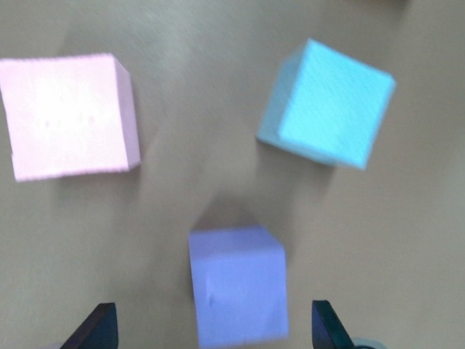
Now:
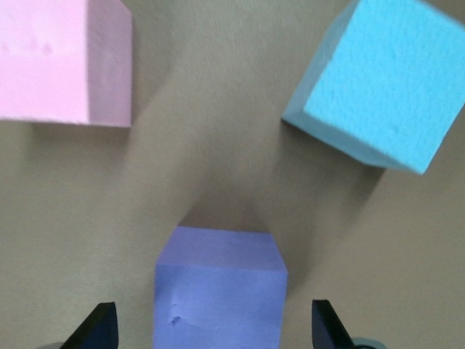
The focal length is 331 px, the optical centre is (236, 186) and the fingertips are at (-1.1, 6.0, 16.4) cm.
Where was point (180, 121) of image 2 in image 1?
[179, 151]
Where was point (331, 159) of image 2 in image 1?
[297, 164]
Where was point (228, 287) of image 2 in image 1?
[244, 269]
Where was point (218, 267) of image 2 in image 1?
[234, 256]
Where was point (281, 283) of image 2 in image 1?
[281, 259]
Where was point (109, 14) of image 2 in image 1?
[123, 82]
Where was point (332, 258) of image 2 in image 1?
[309, 235]
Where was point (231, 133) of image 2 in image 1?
[220, 154]
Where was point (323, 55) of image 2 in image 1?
[282, 92]
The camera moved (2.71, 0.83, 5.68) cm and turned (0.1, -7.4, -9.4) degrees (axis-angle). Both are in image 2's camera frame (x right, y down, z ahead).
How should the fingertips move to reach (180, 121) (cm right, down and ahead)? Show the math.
Match in image 1: (179, 151)
Lens distortion: small
With the camera's turn undone = (179, 151) rotated by (-0.1, 7.4, 9.4) degrees = (228, 147)
Parallax in x = 228 - 180 = 48 px
Pixels from centre = 228 - 236 = -8 px
Depth = (focal length * move right - pixels from centre * move ahead) / parallax = (331 * 2.71 - (-8) * 5.68) / 48 = (897.01 - (-45.44)) / 48 = 942.45 / 48 = 19.6 cm
Right of the camera = (x - centre x) * depth / focal length = (180 - 236) * 19.6 / 331 = -3.3 cm
Down from the camera = (y - centre y) * depth / focal length = (121 - 186) * 19.6 / 331 = -3.8 cm
Offset = (right, down, depth) - fingertips = (-3.3, -3.8, 19.6) - (-1.1, 6.0, 16.4) = (-2.2, -9.8, 3.2) cm
Between the fingers? no
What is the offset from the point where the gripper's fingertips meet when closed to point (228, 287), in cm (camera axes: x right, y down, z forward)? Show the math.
Match in image 1: (244, 269)
Lens distortion: small
With the camera's turn undone = (244, 269) rotated by (-0.1, 7.4, 9.4) degrees = (273, 274)
Parallax in x = 273 - 228 = 45 px
Pixels from centre = 273 - 236 = 37 px
Depth = (focal length * move right - pixels from centre * move ahead) / parallax = (331 * 2.71 - 37 * 5.68) / 45 = (897.01 - 210.16) / 45 = 686.85 / 45 = 15.3 cm
Right of the camera = (x - centre x) * depth / focal length = (228 - 236) * 15.3 / 331 = -0.4 cm
Down from the camera = (y - centre y) * depth / focal length = (287 - 186) * 15.3 / 331 = 4.7 cm
Offset = (right, down, depth) - fingertips = (-0.4, 4.7, 15.3) - (-1.1, 6.0, 16.4) = (0.7, -1.3, -1.1) cm
Between the fingers? maybe
